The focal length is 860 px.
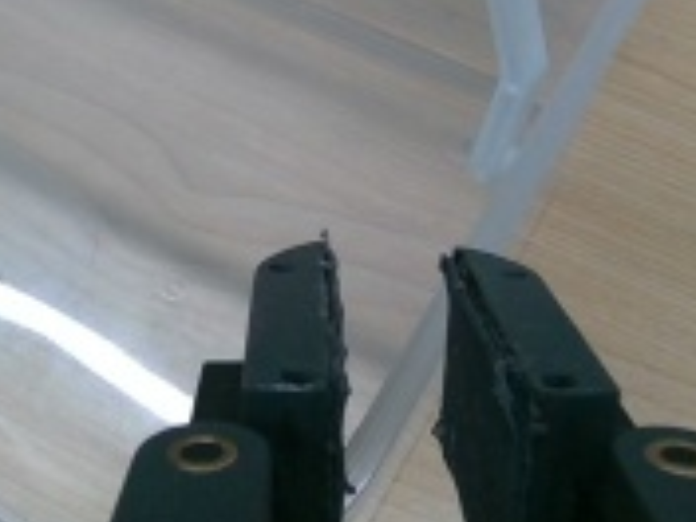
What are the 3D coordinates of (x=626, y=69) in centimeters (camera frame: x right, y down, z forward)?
(8.4, -5.8, 26.5)

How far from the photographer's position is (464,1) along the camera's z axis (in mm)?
278

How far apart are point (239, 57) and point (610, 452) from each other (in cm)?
21.6

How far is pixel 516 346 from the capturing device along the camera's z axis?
0.083 m

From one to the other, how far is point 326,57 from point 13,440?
0.471ft

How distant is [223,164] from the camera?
0.247m

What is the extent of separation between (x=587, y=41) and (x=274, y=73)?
0.097 m

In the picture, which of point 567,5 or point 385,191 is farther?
point 567,5

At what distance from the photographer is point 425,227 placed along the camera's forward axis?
0.776 feet

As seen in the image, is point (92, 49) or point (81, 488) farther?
point (92, 49)

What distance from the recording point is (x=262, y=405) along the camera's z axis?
0.077 m

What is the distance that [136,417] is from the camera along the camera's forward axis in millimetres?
210

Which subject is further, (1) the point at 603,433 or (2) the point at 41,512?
(2) the point at 41,512

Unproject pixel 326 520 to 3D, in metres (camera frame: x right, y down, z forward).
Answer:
(-0.002, 0.024, 0.080)

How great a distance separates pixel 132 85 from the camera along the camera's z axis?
261 millimetres

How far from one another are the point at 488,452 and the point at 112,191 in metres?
0.181

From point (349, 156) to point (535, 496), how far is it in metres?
0.179

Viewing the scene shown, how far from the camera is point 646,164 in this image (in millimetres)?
247

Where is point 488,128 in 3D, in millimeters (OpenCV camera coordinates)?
(41, -39, 253)

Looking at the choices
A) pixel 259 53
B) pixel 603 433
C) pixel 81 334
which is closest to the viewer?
pixel 603 433

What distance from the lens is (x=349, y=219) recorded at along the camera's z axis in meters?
0.237

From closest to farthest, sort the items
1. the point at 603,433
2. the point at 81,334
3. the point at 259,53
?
1. the point at 603,433
2. the point at 81,334
3. the point at 259,53

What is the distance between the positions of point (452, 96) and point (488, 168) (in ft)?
0.090
